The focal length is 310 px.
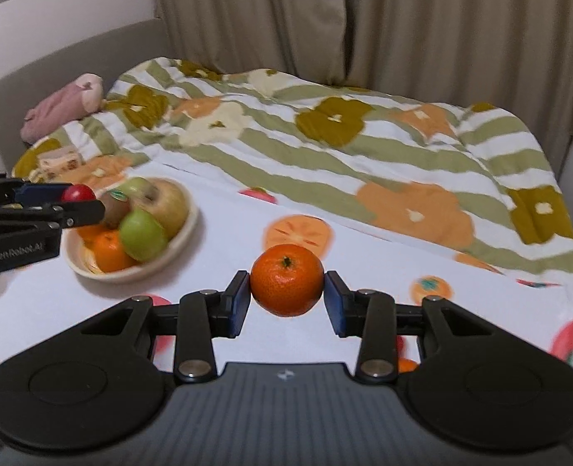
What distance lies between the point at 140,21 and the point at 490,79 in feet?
5.626

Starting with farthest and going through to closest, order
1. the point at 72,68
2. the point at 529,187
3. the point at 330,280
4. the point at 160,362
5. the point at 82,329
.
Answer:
the point at 72,68 → the point at 529,187 → the point at 160,362 → the point at 330,280 → the point at 82,329

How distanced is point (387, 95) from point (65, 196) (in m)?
1.246

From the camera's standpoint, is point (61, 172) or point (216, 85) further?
point (216, 85)

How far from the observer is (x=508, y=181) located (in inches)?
28.33

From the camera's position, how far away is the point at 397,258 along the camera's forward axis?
34.5cm

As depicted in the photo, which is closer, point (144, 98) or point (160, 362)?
point (160, 362)

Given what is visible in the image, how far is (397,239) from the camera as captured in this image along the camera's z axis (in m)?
0.384

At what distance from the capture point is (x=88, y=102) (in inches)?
37.03

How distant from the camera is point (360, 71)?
1130 millimetres

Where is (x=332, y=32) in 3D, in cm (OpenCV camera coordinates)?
(17.7, -74.7, 97.9)

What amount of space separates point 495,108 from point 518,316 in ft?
2.901

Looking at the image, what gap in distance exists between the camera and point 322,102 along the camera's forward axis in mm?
1028

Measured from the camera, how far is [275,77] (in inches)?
48.39

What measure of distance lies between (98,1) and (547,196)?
2018 millimetres

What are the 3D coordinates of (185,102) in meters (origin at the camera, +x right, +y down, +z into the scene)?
(-0.420, -0.532, 1.156)

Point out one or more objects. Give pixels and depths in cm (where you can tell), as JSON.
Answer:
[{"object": "pink plush toy", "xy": [63, 108], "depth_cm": 89.8}, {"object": "white fruit-print cloth", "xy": [363, 277], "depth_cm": 33.0}, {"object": "orange mandarin", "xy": [287, 279], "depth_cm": 13.0}, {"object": "cream fruit bowl", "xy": [180, 246]}, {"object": "tomato", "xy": [78, 193], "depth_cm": 18.7}]

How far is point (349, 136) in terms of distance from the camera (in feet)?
2.804
